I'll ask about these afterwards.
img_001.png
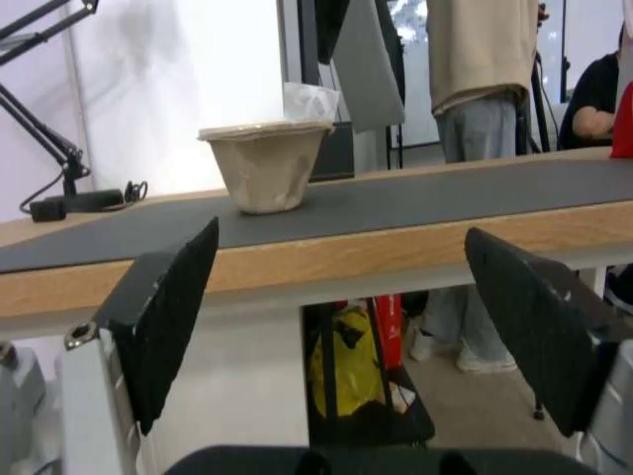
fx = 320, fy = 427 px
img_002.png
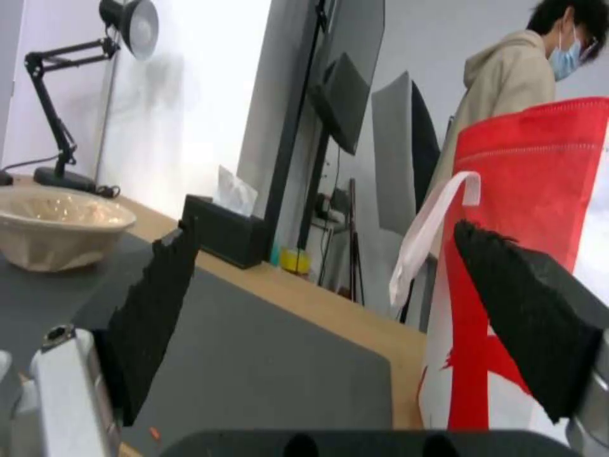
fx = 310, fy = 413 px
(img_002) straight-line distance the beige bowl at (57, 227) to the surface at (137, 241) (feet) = 1
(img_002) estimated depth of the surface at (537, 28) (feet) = 4
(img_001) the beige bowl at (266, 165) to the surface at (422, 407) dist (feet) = 4
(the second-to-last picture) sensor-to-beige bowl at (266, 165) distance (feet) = 1
